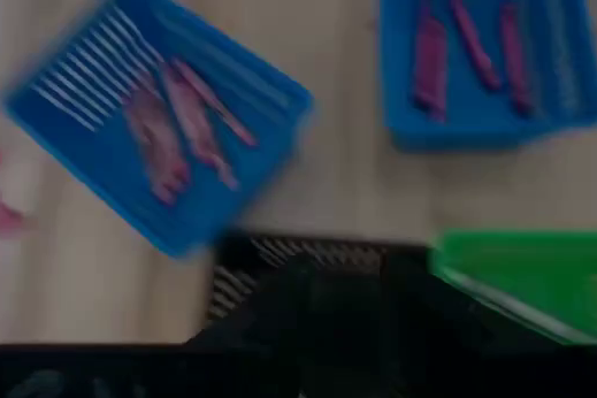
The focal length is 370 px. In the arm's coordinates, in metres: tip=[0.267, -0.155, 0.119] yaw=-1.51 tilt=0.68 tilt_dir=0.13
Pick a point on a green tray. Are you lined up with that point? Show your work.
Green tray: at (589, 285)
Spot straight below the gripper: (345, 304)
Error right in the picture ~ 0.144 m
Error up in the picture ~ 0.009 m
Picture right, in the arm's axes = (cos(yaw), sin(yaw)) = (cos(-1.51), sin(-1.51)) = (0.061, -0.998)
Picture up, in the arm's axes = (-sin(yaw), cos(yaw)) = (0.998, 0.061)
Move = error right * picture right + error up * picture up = 0.144 * (0.061, -0.998) + 0.009 * (0.998, 0.061) = (0.018, -0.143) m
Target = tip + move = (0.267, -0.155) + (0.018, -0.143) = (0.285, -0.298) m
Length of the move = sqrt(0.018**2 + (-0.143)**2) = 0.144 m
Lined up (within 0.02 m)? 0.144 >= 0.02, so no
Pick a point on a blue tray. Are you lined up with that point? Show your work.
Blue tray: at (137, 27)
Spot straight below the gripper: (345, 304)
Error right in the picture ~ -0.135 m
Error up in the picture ~ 0.176 m
Picture right, in the arm's axes = (cos(yaw), sin(yaw)) = (cos(-1.51), sin(-1.51)) = (0.061, -0.998)
Picture up, in the arm's axes = (-sin(yaw), cos(yaw)) = (0.998, 0.061)
Move = error right * picture right + error up * picture up = -0.135 * (0.061, -0.998) + 0.176 * (0.998, 0.061) = (0.167, 0.145) m
Target = tip + move = (0.267, -0.155) + (0.167, 0.145) = (0.434, -0.010) m
Length of the move = sqrt(0.167**2 + 0.145**2) = 0.221 m
Lined up (within 0.02 m)? 0.221 >= 0.02, so no
